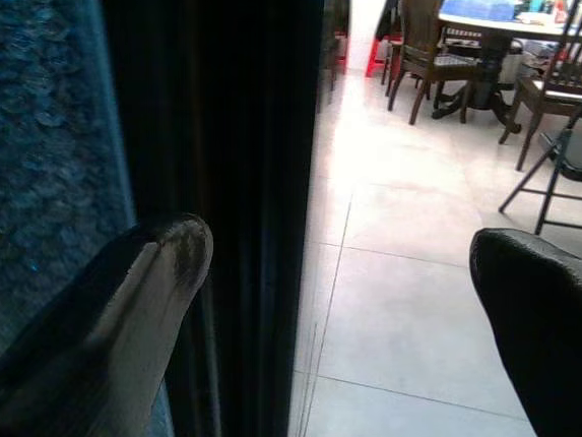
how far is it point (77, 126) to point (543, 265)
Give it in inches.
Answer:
5.7 in
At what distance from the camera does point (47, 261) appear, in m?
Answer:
0.176 m
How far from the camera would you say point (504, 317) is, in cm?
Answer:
8.9 cm
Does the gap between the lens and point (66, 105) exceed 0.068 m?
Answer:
yes
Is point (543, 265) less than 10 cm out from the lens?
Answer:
yes
